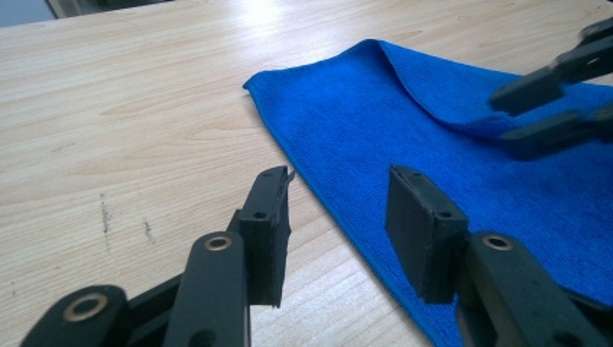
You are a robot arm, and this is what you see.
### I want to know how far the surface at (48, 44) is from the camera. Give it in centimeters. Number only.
29.6

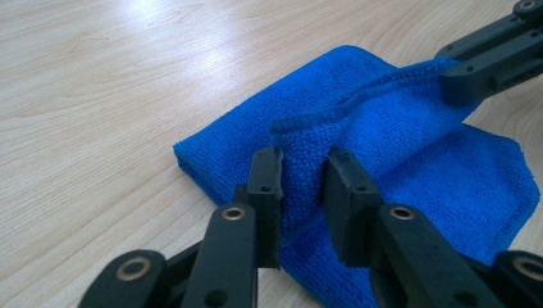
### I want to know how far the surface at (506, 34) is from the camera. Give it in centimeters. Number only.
13.5

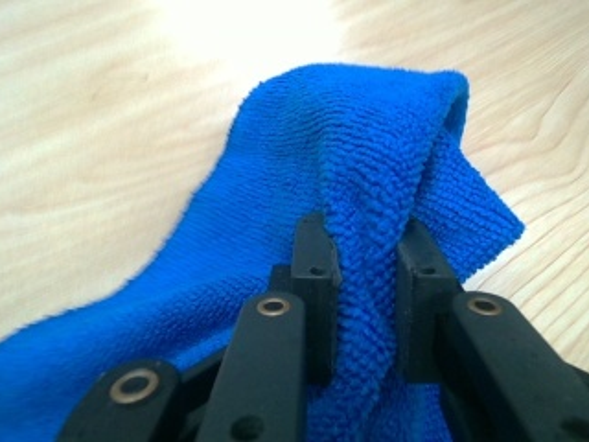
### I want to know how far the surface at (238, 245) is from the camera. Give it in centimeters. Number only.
14.5

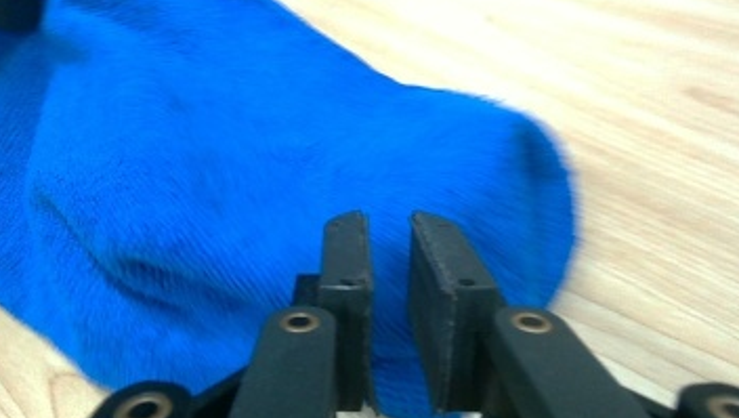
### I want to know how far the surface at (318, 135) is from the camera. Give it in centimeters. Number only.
15.5

